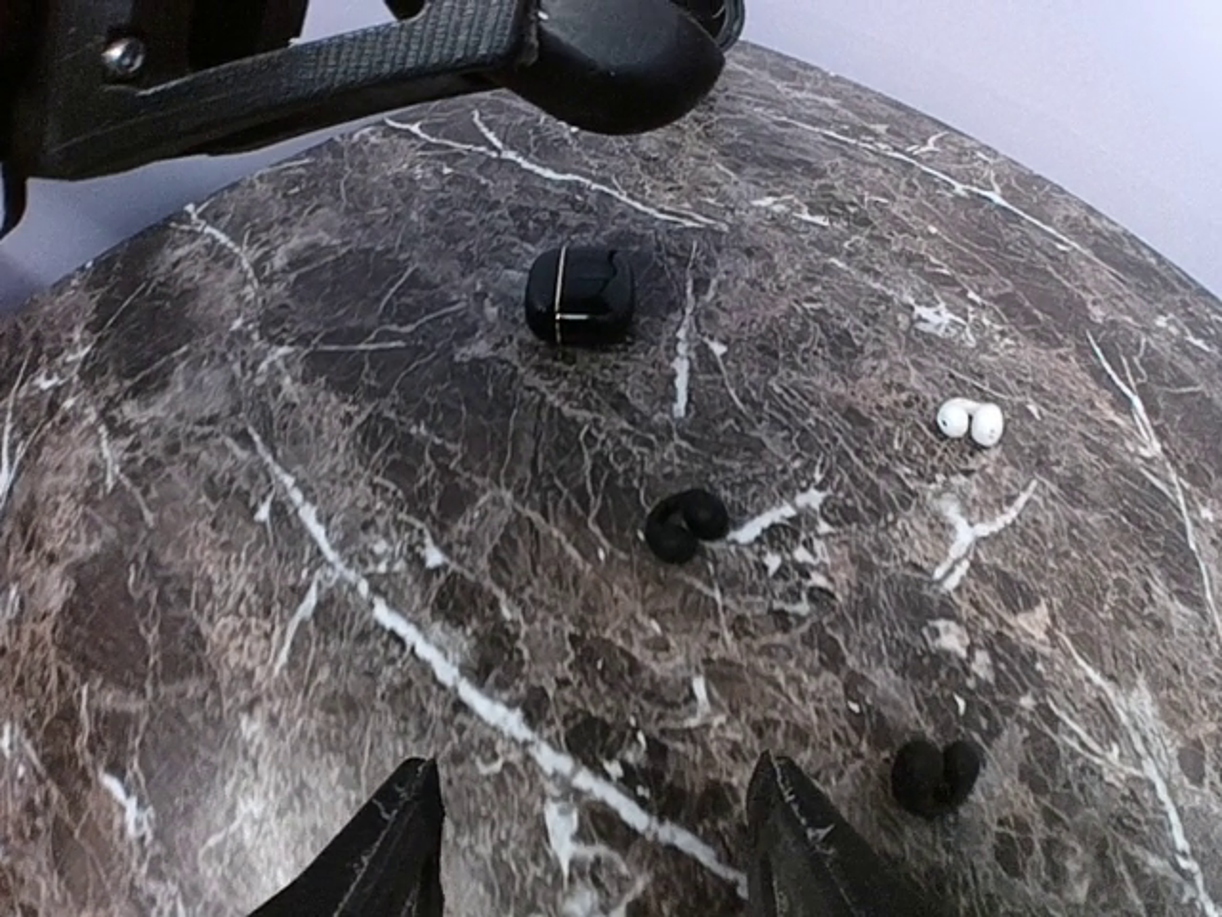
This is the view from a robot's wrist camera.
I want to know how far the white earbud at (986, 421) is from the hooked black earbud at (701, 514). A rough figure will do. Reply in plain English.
It's about 5 inches.
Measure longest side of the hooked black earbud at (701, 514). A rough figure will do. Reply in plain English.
It measures roughly 1 inch.
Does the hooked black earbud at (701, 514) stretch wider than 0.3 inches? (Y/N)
Y
